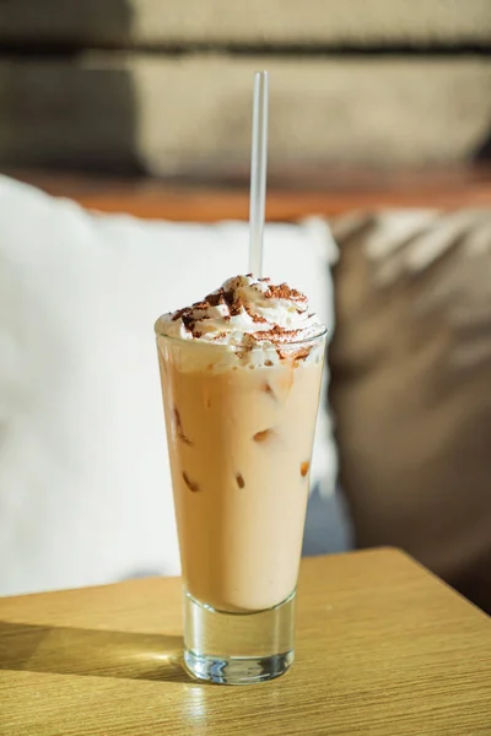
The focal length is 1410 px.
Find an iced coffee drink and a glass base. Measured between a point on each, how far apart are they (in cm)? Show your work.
Iced coffee drink: pixel (241, 464), depth ~ 63.0 cm
Glass base: pixel (238, 642), depth ~ 64.8 cm
Offset in the image plane ~ 8.3 cm
Depth offset = 64.8 - 63.0 = 1.8 cm
Total distance = sqrt(offset in the image plane**2 + depth offset**2) = sqrt(8.3**2 + 1.8**2) = 8.5 cm
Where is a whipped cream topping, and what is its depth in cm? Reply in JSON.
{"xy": [246, 315], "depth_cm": 62.8}
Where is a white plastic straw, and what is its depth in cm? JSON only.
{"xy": [259, 172], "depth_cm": 67.2}
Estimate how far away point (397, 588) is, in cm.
75.0
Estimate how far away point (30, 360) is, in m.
0.868
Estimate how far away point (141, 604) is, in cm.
72.5
